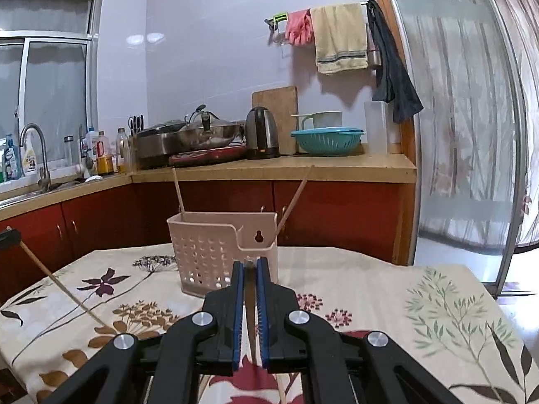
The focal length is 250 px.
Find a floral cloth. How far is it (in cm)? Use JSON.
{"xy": [438, 312], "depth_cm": 29.5}
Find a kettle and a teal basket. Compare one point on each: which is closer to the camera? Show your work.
Kettle: at (261, 127), depth ≈ 103.2 cm
Teal basket: at (339, 140), depth ≈ 90.6 cm
Compare the depths: 90.6 < 103.2
Closer: teal basket
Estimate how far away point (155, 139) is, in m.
1.221
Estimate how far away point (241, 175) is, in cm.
78.3
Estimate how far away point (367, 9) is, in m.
0.810
